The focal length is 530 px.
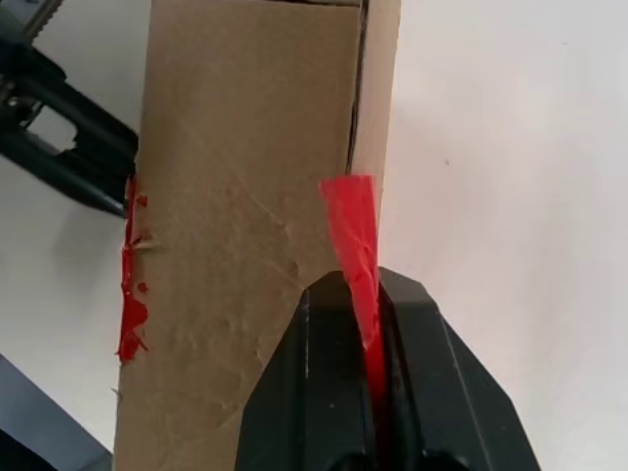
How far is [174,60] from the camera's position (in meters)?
0.11

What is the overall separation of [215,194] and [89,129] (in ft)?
0.29

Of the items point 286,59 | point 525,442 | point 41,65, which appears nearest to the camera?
point 525,442

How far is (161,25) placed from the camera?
0.11 meters

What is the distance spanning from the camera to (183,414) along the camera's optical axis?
11.4cm

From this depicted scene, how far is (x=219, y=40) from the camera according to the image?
4.33 inches

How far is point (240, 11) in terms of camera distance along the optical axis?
0.11 meters

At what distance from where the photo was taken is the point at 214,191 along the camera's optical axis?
4.44 inches

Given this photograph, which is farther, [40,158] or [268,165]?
[40,158]

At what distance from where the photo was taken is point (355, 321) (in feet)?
0.23

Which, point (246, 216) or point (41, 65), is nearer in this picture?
point (246, 216)

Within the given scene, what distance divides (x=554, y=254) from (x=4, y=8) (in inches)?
8.60

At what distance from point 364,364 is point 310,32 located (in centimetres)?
7.1

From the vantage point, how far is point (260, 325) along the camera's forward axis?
0.365 feet

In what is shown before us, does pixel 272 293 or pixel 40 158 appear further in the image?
pixel 40 158

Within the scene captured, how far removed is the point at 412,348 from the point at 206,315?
6.1 cm

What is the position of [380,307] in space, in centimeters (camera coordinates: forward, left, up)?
(7.4, -1.0, -1.0)

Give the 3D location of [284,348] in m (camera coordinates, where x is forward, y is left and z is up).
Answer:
(0.068, 0.004, -0.015)

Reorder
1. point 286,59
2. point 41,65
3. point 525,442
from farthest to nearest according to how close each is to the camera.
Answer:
point 41,65 > point 286,59 > point 525,442

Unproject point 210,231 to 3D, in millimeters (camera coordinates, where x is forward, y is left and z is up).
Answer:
(114, 23, 1)

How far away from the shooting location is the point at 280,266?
110 mm

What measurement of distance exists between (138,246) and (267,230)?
0.100 ft

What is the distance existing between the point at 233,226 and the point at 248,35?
0.132ft
